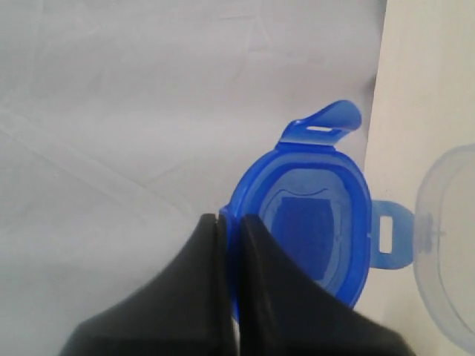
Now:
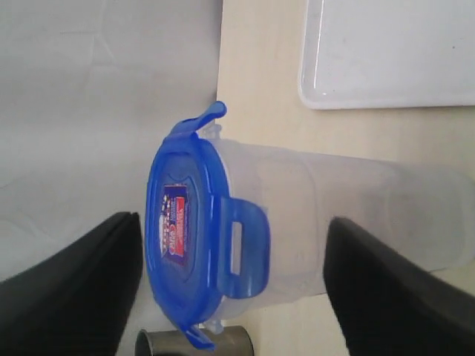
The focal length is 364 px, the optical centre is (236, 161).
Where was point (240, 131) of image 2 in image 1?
[404, 123]
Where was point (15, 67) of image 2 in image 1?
[181, 53]
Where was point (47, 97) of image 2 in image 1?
[206, 83]
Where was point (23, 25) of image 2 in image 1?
[189, 12]
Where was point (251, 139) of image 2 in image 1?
[422, 133]
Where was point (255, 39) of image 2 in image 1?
[438, 15]
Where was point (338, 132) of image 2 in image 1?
out of view
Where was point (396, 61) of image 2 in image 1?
out of view
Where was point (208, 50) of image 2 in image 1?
[369, 31]
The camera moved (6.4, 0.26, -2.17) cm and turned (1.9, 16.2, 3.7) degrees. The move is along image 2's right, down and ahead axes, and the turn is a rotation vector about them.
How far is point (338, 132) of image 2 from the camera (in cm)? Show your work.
Match in image 1: out of view, so can't triangulate
Depth ~ 33.5 cm
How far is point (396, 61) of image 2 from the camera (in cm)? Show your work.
Match in image 1: out of view, so can't triangulate
Depth ~ 27.5 cm
